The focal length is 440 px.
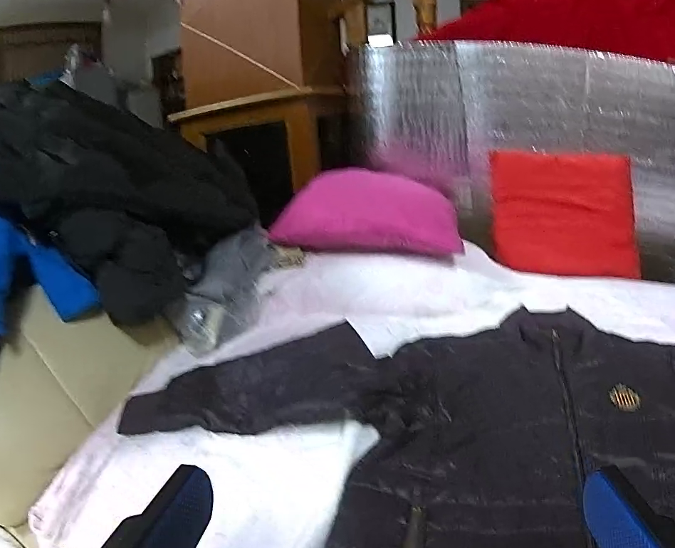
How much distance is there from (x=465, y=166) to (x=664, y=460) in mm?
1001

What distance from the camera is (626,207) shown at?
96.7 cm

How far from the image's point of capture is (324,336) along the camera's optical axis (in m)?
0.618

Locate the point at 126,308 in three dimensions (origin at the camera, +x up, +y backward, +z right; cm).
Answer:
(-4.6, -68.0, -36.0)

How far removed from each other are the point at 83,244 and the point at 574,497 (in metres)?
0.763

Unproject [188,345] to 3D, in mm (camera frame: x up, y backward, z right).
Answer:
(-132, -818, -296)

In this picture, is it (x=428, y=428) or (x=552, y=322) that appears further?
(x=552, y=322)

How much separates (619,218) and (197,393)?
1.045 m

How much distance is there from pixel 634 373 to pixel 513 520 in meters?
0.328

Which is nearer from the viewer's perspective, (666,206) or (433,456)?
(433,456)

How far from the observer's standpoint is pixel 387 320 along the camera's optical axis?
83.9 cm

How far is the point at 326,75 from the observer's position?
1.182 metres

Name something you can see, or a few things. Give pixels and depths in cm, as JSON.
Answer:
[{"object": "white bed cover", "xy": [255, 494], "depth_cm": 46.2}, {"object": "pink cushion", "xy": [369, 213], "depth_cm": 88.2}, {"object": "red cushion", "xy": [565, 213], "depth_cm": 100.2}, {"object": "dark quilted jacket", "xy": [526, 494], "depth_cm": 37.6}, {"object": "cream sofa", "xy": [41, 417], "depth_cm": 53.6}, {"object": "silver foil panel", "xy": [540, 103], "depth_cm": 106.2}]

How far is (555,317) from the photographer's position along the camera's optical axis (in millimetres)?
697

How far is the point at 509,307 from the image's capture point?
2.649 feet

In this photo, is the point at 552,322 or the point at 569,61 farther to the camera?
the point at 569,61

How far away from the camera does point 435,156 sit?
123.3 centimetres

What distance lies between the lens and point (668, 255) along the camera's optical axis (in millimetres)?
1030
